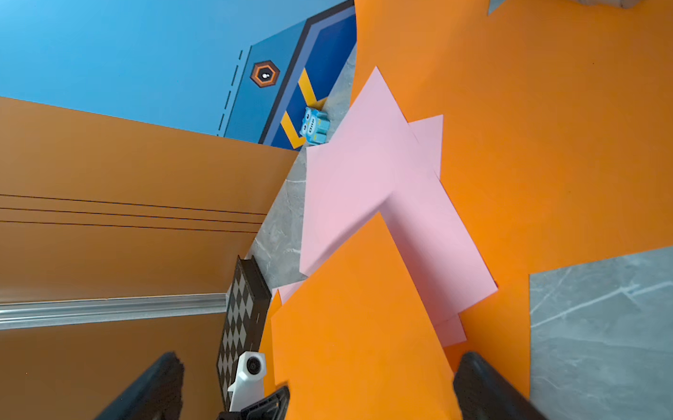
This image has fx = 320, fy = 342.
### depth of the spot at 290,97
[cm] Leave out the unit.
54.0

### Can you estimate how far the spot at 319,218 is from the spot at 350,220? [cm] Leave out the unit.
8.7

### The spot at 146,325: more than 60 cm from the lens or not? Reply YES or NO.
YES

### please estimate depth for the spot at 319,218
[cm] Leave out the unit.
53.3

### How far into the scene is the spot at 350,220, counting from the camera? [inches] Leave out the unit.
18.1

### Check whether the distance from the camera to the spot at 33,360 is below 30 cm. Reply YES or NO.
NO

